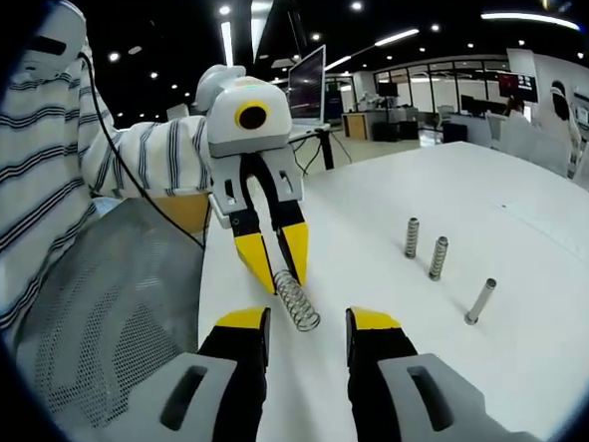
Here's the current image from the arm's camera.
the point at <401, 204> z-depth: 15.1 in
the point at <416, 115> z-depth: 168.1 in
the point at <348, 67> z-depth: 195.0 in
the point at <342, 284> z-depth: 9.7 in
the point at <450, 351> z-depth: 5.0 in
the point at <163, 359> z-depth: 6.7 in
